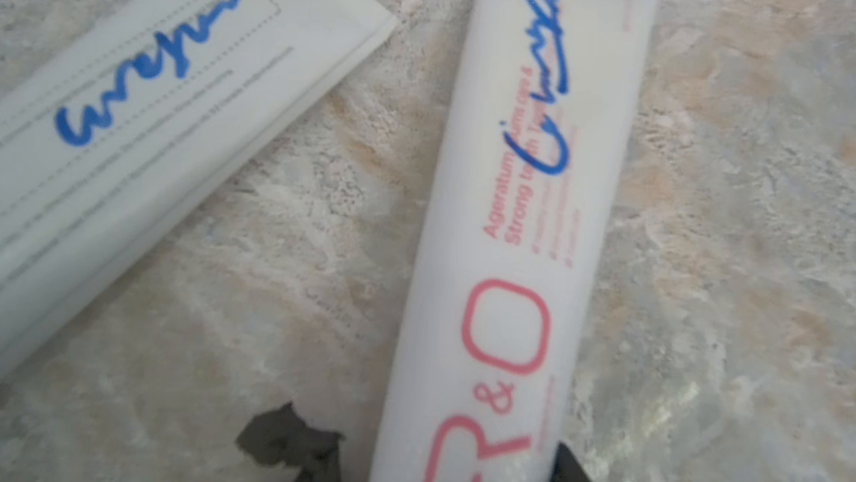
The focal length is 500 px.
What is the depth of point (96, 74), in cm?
10.7
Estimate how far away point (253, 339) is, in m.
0.10
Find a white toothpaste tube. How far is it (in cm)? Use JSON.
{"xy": [551, 67], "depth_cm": 11.0}
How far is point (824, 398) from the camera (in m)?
0.11
